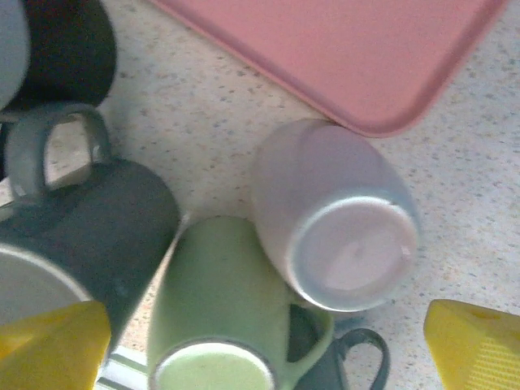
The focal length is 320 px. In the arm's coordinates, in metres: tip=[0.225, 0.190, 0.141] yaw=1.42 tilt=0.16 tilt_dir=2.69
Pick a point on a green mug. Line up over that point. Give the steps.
Green mug: pixel (220, 301)
Going straight down, the gripper lands at: (259, 247)
Error right in the picture ≈ -0.018 m
Error up in the picture ≈ -0.028 m
Picture right, in the arm's axes = (cos(yaw), sin(yaw)) = (cos(1.42), sin(1.42)) = (0.150, 0.989)
Picture up, in the arm's axes = (-sin(yaw), cos(yaw)) = (-0.989, 0.150)
Move = error right · picture right + error up · picture up = -0.018 · (0.150, 0.989) + (-0.028) · (-0.989, 0.150) = (0.025, -0.022) m
Goal = tip + move = (0.225, 0.190) + (0.025, -0.022) = (0.250, 0.168) m
Distance to move = √(0.025² + (-0.022)²) = 0.033 m
Lined up before moving (within 0.02 m)? 0.033 ≥ 0.02, so no
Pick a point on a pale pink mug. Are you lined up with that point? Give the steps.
Pale pink mug: pixel (333, 220)
Going straight down, the gripper lands at: (259, 247)
Error right in the picture ≈ 0.027 m
Error up in the picture ≈ 0.018 m
Picture right, in the arm's axes = (cos(yaw), sin(yaw)) = (cos(1.42), sin(1.42)) = (0.150, 0.989)
Picture up, in the arm's axes = (-sin(yaw), cos(yaw)) = (-0.989, 0.150)
Move = error right · picture right + error up · picture up = 0.027 · (0.150, 0.989) + 0.018 · (-0.989, 0.150) = (-0.014, 0.029) m
Goal = tip + move = (0.225, 0.190) + (-0.014, 0.029) = (0.211, 0.219) m
Distance to move = √((-0.014)² + 0.029²) = 0.032 m
Lined up (within 0.02 m)? 0.032 ≥ 0.02, so no
